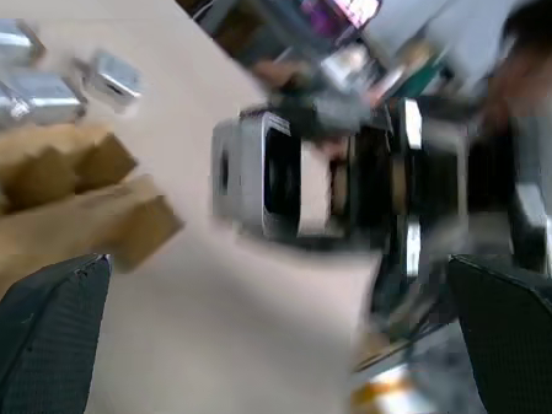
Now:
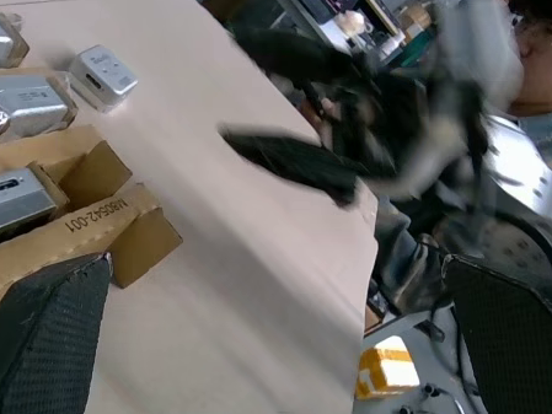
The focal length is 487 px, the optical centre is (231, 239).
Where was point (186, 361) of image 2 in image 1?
[188, 345]
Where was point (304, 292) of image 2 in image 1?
[303, 295]
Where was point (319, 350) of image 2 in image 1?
[318, 349]
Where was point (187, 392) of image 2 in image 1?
[188, 373]
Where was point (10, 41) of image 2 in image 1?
[29, 41]
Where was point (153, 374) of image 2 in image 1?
[156, 352]
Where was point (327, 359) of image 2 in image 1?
[326, 357]
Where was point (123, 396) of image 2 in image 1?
[127, 369]
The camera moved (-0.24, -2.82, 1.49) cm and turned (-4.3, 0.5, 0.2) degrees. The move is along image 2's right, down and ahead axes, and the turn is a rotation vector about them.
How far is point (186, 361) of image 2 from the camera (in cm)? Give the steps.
Same point in image 1: (188, 345)
Lens distortion: small
Corrected for the turn = (188, 345) rotated by (4.3, -0.5, -0.2) degrees = (185, 307)
Shift in y = 307 − 361 = -54 px
Pixels from centre = 307 − 239 = 68 px
Depth = (focal length × move down − pixels from centre × move ahead) ÷ shift = (487 × (-2.82) − 68 × 1.49) ÷ (-54) = (-1373.34 − 101.32) ÷ (-54) = -1474.66 ÷ (-54) = 27.3 cm
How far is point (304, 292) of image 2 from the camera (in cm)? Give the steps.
Same point in image 1: (303, 295)
Lens distortion: small
Corrected for the turn = (303, 295) rotated by (4.3, -0.5, -0.2) degrees = (298, 258)
Shift in y = 258 − 292 = -34 px
Pixels from centre = 258 − 239 = 19 px
Depth = (focal length × move down − pixels from centre × move ahead) ÷ shift = (487 × (-2.82) − 19 × 1.49) ÷ (-34) = (-1373.34 − 28.31) ÷ (-34) = -1401.65 ÷ (-34) = 41.2 cm
